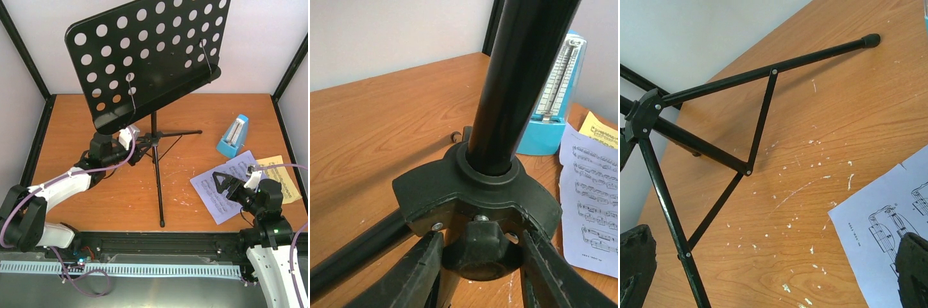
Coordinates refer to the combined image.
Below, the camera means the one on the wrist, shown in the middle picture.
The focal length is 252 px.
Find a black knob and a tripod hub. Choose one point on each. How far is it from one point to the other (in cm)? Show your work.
Black knob: at (480, 253), depth ≈ 7.9 cm
Tripod hub: at (474, 192), depth ≈ 9.0 cm
Offset in the image plane ≈ 1.8 cm
Depth offset = 9.0 - 7.9 = 1.1 cm
Distance = √(offset in the image plane² + depth offset²) = √(1.8² + 1.1²) = 2.1 cm
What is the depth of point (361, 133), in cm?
39.8
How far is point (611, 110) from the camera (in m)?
0.651
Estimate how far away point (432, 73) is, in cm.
59.8
